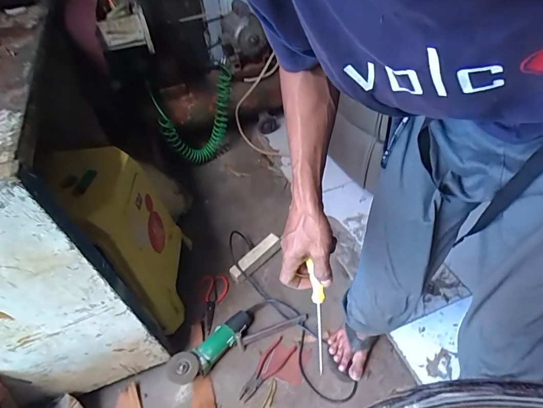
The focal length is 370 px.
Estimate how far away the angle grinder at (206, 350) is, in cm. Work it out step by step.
Edges: (167, 378), (253, 319)
Physical size across the line of sight ≈ 28.3 cm
Apparent size = √((253 - 167)² + (378 - 319)²) = 104 px
Distance from the camera = focal length · physical size / apparent size = 370 · 28.3 / 104 = 100.7 cm
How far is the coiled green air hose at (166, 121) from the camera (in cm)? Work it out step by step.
Edges: (225, 61), (196, 164)
Physical size across the line of sight ≈ 47.6 cm
Apparent size = √((225 - 196)² + (164 - 61)²) = 107 px
Distance from the camera = focal length · physical size / apparent size = 370 · 47.6 / 107 = 164.6 cm
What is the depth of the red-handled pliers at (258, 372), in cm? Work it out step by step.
Edges: (281, 343), (239, 394)
Physical size across the line of sight ≈ 17.8 cm
Apparent size = √((281 - 239)² + (394 - 343)²) = 66 px
Distance from the camera = focal length · physical size / apparent size = 370 · 17.8 / 66 = 99.8 cm
